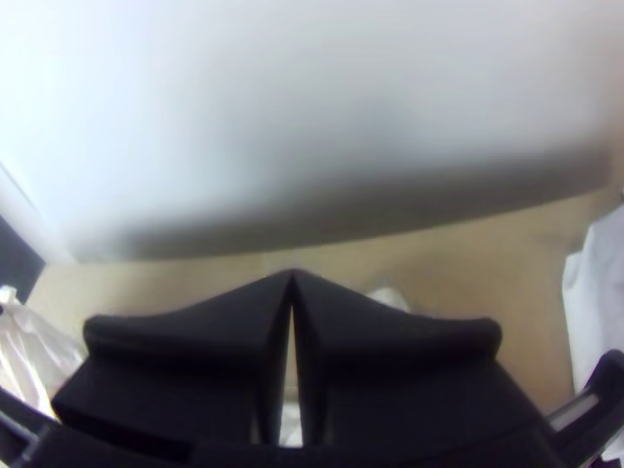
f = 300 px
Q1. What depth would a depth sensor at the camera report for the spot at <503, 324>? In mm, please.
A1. Seen from the camera, the spot at <503, 324> lies at a depth of 183 mm.

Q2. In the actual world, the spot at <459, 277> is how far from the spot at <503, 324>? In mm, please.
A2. The spot at <459, 277> and the spot at <503, 324> sit about 56 mm from each other.

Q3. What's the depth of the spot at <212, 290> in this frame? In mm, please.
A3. As far as I can tell, the spot at <212, 290> is 300 mm from the camera.

